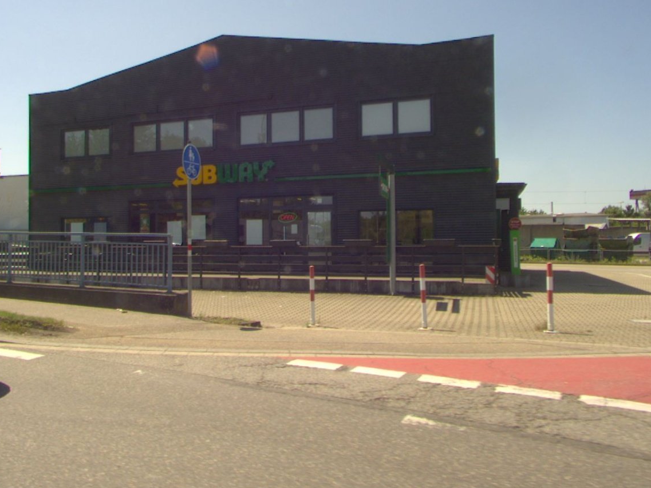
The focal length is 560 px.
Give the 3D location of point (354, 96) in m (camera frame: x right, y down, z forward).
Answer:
(0.91, -4.67, 18.49)

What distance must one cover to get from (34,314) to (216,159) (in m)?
11.5

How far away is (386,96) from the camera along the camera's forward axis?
18.2 m

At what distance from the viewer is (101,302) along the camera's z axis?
406 inches

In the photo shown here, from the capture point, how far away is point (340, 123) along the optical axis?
61.3 feet

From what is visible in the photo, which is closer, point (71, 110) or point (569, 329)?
point (569, 329)

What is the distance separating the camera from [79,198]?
21.5 m

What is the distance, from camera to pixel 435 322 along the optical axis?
10.4 meters

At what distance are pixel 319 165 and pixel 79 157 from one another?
32.8 feet

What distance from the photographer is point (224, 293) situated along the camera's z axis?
1576 cm

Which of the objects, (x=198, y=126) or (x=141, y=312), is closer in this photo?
(x=141, y=312)

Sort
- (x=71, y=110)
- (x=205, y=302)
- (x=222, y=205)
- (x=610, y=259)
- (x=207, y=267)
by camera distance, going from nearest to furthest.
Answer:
(x=205, y=302), (x=207, y=267), (x=222, y=205), (x=71, y=110), (x=610, y=259)

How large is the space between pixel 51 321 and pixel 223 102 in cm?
1342

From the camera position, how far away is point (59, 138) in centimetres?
2167

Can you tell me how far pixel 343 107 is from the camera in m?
18.7

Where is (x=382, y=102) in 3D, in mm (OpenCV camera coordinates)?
(1814, -4427, 18325)

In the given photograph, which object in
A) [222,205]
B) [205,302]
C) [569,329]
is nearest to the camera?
[569,329]

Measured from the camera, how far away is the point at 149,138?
68.0 feet

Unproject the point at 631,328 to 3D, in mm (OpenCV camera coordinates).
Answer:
(4942, 1299, 9762)

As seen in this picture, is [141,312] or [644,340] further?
[141,312]

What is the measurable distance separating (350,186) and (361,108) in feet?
8.21

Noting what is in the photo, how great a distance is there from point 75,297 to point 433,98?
12.2 metres

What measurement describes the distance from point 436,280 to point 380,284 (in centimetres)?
158
